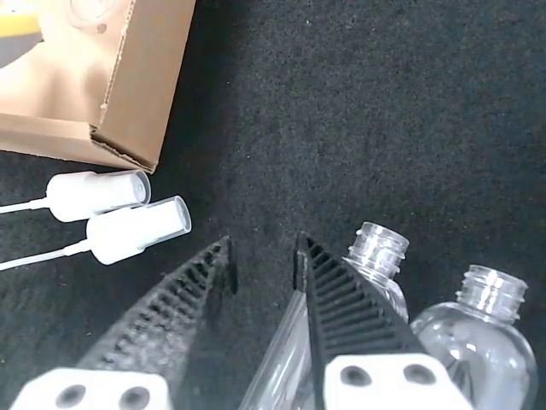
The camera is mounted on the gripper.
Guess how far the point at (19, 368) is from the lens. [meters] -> 0.222
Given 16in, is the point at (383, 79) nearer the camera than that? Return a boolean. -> True
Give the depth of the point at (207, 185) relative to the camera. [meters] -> 0.226
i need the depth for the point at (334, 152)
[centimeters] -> 21.4
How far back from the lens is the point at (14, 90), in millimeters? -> 253
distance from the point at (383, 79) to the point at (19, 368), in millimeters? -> 265
